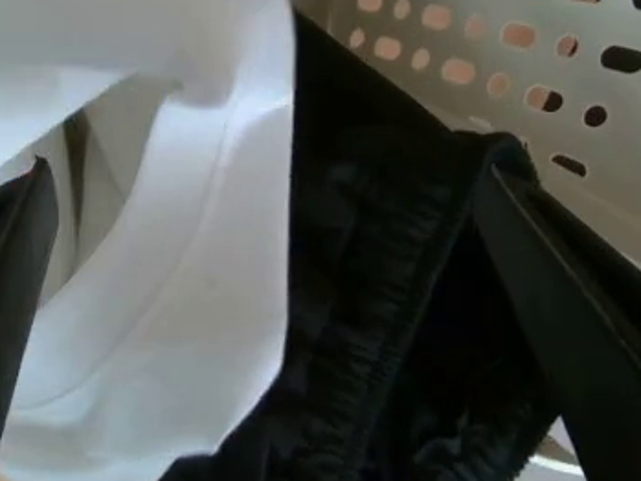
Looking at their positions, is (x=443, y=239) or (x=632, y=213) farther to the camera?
(x=632, y=213)

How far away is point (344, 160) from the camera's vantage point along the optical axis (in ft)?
0.831

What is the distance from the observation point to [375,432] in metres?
0.262

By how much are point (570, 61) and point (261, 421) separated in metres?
0.299

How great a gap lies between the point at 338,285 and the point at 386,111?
0.260 feet

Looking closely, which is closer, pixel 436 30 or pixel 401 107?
pixel 401 107

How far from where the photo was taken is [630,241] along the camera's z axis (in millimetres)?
355

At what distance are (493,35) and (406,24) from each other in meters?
0.073

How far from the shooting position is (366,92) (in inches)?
10.76

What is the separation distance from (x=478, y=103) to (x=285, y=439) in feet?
0.966

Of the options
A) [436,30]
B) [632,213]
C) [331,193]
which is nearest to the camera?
[331,193]

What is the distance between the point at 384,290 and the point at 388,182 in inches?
1.75

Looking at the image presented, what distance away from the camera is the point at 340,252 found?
0.824 ft

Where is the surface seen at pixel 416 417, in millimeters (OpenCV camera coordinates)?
(40, 75, 269)

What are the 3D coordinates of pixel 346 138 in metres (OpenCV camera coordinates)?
(0.010, -0.043, 0.258)

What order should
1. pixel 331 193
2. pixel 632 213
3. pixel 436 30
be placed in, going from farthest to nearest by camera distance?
pixel 436 30, pixel 632 213, pixel 331 193

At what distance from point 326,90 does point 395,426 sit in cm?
15.0

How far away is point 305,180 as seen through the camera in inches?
9.89

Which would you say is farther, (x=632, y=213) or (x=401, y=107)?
(x=632, y=213)

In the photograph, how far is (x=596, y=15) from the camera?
1.245 ft

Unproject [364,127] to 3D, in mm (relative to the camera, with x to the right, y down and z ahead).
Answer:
(18, -48, 261)

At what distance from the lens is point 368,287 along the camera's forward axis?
25.3 cm

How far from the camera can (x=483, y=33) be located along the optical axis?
0.432m
